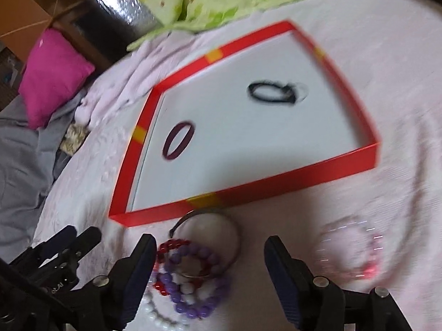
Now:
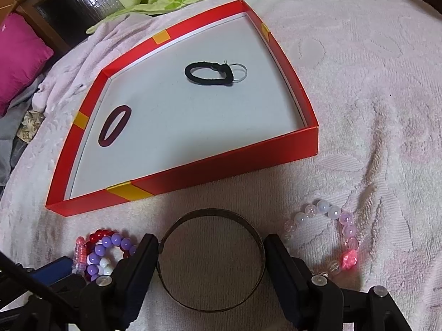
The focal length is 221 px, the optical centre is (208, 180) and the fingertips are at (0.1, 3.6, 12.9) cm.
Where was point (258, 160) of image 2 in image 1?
[327, 174]
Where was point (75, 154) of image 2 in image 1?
[135, 167]
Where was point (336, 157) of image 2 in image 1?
[392, 169]
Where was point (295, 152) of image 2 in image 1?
[359, 166]
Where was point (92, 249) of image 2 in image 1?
[162, 259]
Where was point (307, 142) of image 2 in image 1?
[370, 156]
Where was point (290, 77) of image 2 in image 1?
[349, 98]
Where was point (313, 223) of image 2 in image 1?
[375, 227]
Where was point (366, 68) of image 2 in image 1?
[408, 86]
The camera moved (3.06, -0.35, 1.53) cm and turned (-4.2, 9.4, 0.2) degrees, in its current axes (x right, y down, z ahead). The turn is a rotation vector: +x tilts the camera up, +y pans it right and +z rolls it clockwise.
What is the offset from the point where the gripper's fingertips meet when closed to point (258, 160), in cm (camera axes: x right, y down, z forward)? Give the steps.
Match in image 1: (327, 174)
Lens distortion: too large to triangulate
Depth ≈ 13.3 cm
Right of the camera = (x - centre x) * depth / focal length = (258 - 208) * 13.3 / 221 = 3.0 cm
Down from the camera = (y - centre y) * depth / focal length = (160 - 180) * 13.3 / 221 = -1.2 cm
From the fingertips = (right, down, depth) - fingertips = (3.0, -1.2, 13.3) - (0.1, 3.6, 12.9) = (2.9, -4.8, 0.4) cm
Between the fingers? no
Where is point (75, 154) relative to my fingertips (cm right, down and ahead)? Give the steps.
Match in image 1: (135, 167)
Lens distortion: too large to triangulate
Depth ≈ 24.9 cm
Right of the camera ≈ -17.5 cm
Down from the camera ≈ -3.3 cm
From the fingertips = (right, down, depth) - fingertips = (-17.5, -3.3, 24.9) - (0.1, 3.6, 12.9) = (-17.6, -6.9, 12.0) cm
Between the fingers? no
